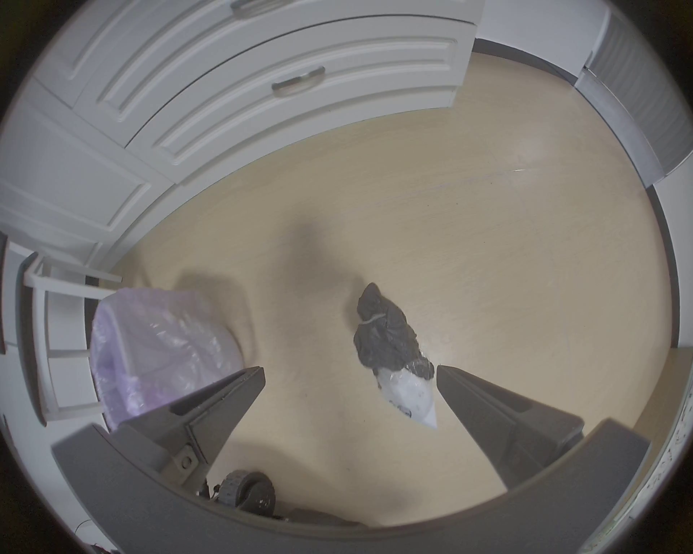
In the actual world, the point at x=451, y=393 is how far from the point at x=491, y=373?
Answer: Around 32.0cm, point to point.
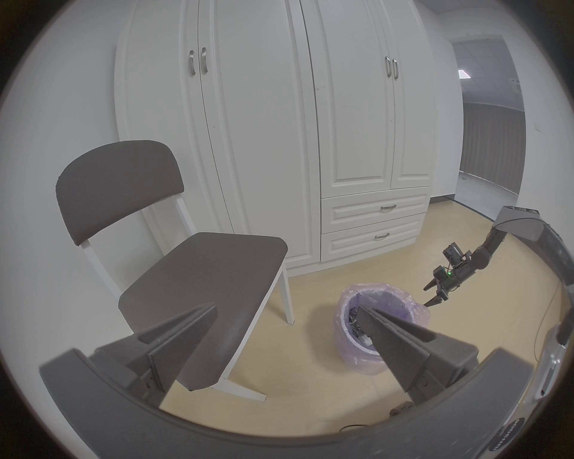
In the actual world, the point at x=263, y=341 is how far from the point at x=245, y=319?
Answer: Around 45.3cm, point to point.
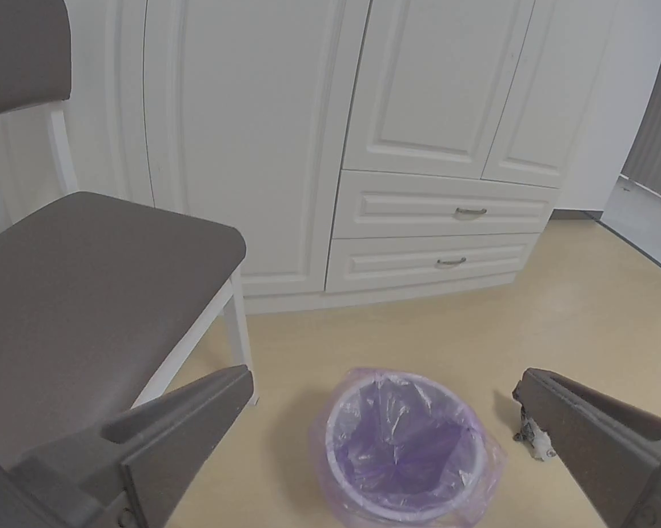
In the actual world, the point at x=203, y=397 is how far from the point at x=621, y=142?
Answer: Around 273.4cm, point to point.
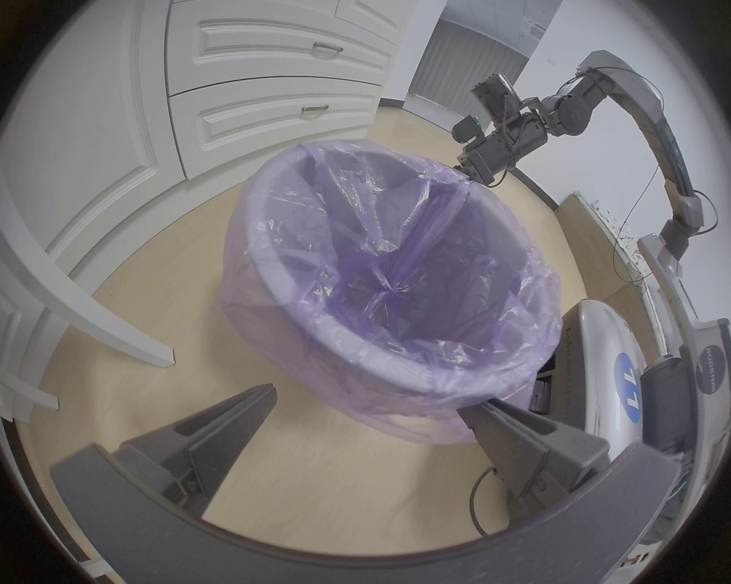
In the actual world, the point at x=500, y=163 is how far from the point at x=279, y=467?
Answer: Around 52.5cm, point to point.
